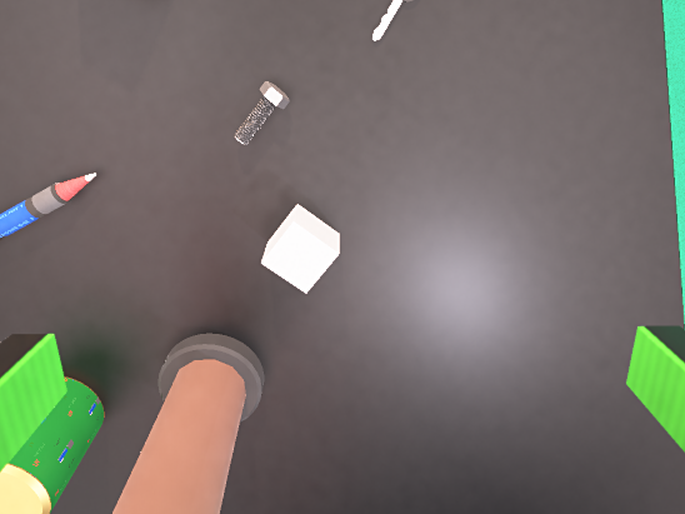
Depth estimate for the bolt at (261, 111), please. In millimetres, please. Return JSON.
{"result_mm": 384}
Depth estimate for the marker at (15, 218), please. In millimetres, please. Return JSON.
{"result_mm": 411}
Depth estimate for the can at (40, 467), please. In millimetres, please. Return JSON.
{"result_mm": 405}
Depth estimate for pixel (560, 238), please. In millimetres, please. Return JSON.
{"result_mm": 439}
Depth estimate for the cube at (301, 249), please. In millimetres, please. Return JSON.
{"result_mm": 396}
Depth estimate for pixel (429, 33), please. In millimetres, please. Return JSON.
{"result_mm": 376}
